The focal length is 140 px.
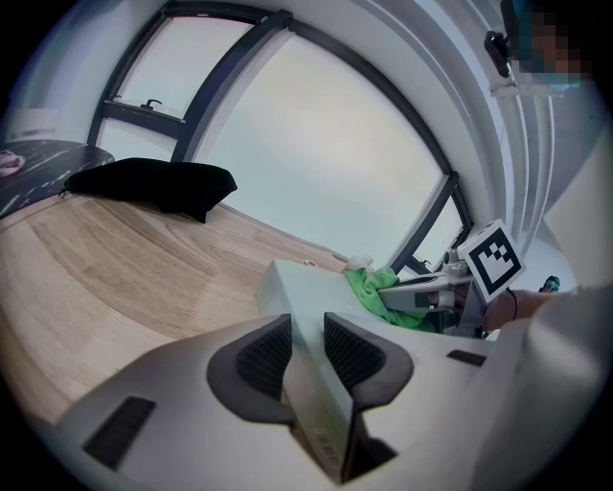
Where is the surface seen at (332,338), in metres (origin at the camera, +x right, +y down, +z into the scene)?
(0.019, 0.066, 0.092)

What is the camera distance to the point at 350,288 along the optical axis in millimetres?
199

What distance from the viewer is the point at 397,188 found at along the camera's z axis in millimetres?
853

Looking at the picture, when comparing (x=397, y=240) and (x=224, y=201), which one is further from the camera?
(x=397, y=240)

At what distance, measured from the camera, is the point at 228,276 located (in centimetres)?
17.4

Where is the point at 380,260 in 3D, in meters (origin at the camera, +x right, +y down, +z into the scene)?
(0.607, 0.118, 1.104)

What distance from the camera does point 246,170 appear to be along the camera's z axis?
26.61 inches

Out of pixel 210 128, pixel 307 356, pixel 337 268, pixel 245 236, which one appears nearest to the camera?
pixel 307 356

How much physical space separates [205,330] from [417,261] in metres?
1.52

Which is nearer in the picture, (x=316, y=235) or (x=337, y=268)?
(x=337, y=268)

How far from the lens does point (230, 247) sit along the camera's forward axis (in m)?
0.23

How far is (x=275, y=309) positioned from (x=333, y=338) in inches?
2.86

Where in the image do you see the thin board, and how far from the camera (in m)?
(307,288), 0.153 m

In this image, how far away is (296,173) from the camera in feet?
2.38

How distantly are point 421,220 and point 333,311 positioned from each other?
4.125 ft

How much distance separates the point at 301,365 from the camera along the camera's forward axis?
9.1 cm

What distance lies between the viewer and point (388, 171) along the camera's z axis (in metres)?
0.79

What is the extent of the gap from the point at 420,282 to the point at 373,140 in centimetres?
87.4
